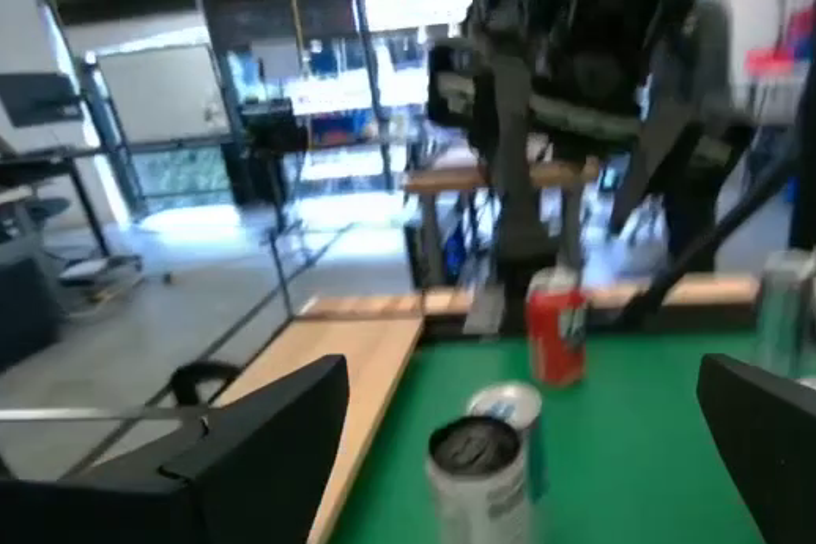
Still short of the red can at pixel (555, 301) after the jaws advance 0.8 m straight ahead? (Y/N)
N

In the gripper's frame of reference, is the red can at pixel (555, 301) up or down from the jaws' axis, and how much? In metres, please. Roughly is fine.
down by 0.14 m

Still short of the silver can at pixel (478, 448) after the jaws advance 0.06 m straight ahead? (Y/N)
Y

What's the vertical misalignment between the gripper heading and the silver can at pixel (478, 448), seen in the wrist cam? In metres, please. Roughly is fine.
down by 0.13 m

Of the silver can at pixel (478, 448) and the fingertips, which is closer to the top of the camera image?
the fingertips

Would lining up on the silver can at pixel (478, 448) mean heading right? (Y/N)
N

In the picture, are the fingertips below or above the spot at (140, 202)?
below

